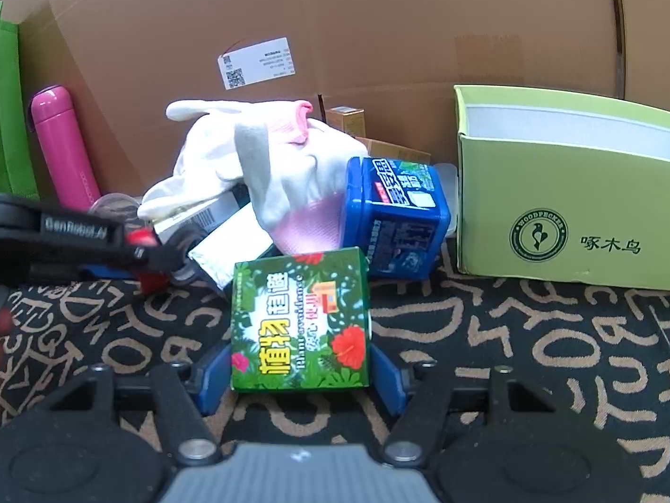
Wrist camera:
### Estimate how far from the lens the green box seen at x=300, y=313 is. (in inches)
5.0 inches

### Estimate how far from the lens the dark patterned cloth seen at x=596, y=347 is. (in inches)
4.9 inches

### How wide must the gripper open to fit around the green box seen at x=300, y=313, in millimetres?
52 millimetres

